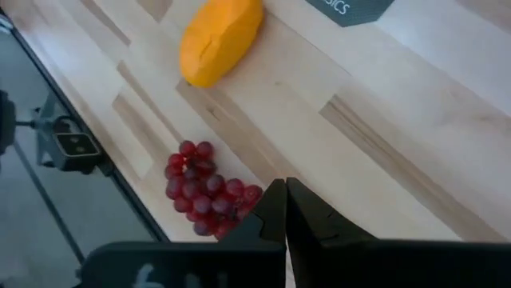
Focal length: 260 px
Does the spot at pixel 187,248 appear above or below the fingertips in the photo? below
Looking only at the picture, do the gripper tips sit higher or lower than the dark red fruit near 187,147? lower
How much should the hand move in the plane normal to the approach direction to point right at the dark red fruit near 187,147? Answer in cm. 9 to the left, 4 down
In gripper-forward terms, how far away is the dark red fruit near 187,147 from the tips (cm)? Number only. 16
